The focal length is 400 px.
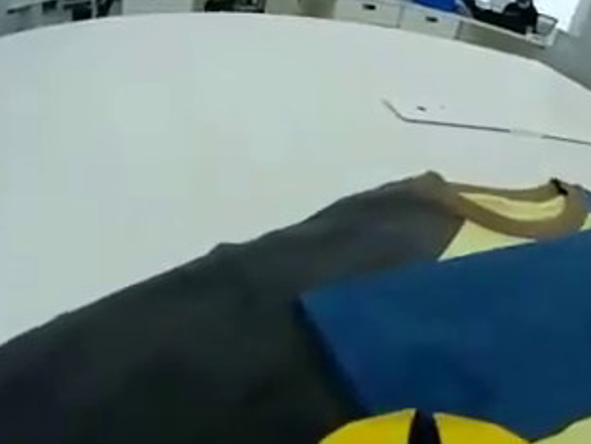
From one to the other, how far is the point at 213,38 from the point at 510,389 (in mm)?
608

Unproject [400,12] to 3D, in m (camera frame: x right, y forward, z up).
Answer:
(0.521, 2.024, 1.213)

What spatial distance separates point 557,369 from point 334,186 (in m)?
0.162

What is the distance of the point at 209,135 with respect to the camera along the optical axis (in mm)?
292

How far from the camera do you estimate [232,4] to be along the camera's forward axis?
4.232 meters

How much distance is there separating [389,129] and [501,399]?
251 mm

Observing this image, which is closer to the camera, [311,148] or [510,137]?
[311,148]

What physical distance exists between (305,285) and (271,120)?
18.9 centimetres

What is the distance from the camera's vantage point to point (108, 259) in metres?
0.181

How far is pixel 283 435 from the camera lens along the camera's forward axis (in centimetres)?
11.6

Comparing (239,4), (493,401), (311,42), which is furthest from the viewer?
(239,4)

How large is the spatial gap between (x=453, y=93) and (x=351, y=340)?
0.409 meters

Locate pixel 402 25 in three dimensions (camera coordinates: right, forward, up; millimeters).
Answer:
(547, 2072, 1149)

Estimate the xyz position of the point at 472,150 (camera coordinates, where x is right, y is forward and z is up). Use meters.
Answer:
(0.149, 0.315, 0.063)

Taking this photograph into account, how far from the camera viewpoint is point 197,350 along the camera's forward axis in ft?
0.460

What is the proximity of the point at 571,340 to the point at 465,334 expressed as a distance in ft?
0.179

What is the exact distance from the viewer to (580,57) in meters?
2.118

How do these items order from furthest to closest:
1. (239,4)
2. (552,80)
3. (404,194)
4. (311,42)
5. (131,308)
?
(239,4) > (552,80) > (311,42) > (404,194) > (131,308)

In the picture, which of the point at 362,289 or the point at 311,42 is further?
the point at 311,42

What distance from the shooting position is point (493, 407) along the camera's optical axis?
0.120m

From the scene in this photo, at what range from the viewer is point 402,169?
27.0 centimetres

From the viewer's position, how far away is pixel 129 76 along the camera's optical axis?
0.411 metres
